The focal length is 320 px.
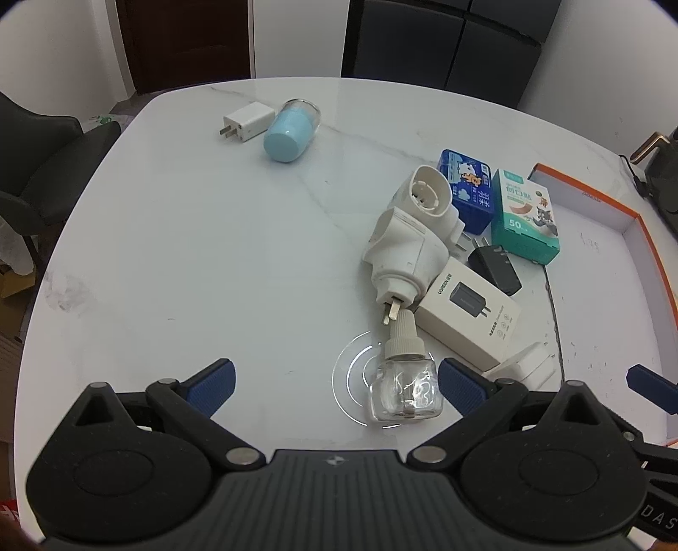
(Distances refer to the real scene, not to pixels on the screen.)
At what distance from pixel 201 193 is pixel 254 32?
1.02 meters

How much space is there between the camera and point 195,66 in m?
1.58

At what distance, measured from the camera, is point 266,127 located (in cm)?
34.0

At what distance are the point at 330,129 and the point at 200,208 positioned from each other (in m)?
0.19

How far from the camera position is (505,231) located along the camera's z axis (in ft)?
0.88

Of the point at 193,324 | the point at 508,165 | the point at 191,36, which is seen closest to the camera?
the point at 193,324

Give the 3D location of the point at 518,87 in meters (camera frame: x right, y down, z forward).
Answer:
(0.835, -0.945, 1.073)

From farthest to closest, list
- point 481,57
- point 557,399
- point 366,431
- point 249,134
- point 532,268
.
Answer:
point 481,57
point 249,134
point 532,268
point 366,431
point 557,399

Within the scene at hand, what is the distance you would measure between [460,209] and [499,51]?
1.27 m

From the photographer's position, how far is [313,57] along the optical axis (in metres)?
0.97

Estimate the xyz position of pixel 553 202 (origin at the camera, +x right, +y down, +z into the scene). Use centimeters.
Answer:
(28.7, -11.8, 34.2)

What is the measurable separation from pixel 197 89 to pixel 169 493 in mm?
548

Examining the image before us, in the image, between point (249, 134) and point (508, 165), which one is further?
point (508, 165)

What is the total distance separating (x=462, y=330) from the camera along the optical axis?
214mm

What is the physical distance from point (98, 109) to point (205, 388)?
227.8 cm

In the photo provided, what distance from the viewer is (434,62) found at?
1.02 meters

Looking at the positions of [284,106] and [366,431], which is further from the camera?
[284,106]

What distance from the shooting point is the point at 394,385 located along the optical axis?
0.618 ft

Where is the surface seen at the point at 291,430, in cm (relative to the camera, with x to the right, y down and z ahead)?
(-3.1, 9.3, 19.5)

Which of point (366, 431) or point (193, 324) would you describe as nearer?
point (366, 431)

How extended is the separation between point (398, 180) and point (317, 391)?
0.23 meters

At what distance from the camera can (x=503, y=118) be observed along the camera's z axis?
45.5 cm

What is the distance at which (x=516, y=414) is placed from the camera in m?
0.08
